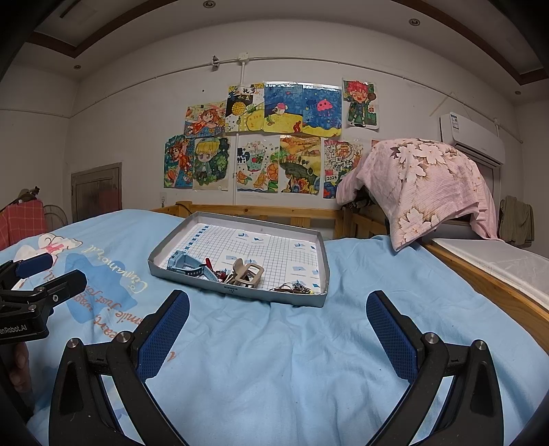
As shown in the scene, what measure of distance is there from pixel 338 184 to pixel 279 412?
4.169 ft

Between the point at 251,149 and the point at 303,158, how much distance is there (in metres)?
0.326

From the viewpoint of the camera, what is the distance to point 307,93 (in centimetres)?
114.3

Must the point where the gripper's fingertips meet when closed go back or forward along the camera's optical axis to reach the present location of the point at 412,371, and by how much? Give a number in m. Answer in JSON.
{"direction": "back", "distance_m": 0.076}

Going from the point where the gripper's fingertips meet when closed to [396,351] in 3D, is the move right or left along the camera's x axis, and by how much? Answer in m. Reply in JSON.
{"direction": "right", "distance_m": 0.050}

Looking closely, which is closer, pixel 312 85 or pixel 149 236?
pixel 149 236

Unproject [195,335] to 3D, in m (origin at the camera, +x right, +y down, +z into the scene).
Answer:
(-0.106, 0.136, 0.236)

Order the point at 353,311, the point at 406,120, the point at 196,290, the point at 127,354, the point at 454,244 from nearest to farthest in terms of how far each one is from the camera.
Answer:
the point at 127,354 < the point at 353,311 < the point at 196,290 < the point at 454,244 < the point at 406,120

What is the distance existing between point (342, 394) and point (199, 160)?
4.650ft

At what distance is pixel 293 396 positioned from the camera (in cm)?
15.5

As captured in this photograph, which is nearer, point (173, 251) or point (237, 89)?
point (173, 251)

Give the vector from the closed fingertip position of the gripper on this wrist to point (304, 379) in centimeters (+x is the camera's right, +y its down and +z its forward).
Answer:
(2.7, 11.6, 4.7)

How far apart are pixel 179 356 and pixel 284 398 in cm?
12.7

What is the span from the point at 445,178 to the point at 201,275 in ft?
2.279

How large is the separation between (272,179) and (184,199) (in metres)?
0.618

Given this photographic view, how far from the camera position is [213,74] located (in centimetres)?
114.2

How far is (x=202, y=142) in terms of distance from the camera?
1.254 meters

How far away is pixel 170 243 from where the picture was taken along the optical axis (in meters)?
0.444

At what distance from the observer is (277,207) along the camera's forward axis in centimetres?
129.7

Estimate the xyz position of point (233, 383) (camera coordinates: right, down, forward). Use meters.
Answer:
(-0.043, 0.153, 0.168)

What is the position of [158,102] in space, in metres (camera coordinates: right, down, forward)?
(-0.907, -0.981, 1.199)

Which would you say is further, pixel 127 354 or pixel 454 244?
pixel 454 244

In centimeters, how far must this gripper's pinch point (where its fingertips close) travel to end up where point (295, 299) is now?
22.5

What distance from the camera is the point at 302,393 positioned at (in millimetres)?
159

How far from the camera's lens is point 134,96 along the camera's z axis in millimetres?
1187

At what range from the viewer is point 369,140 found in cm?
117.9

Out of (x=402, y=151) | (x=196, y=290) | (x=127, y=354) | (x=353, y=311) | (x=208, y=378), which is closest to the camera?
(x=127, y=354)
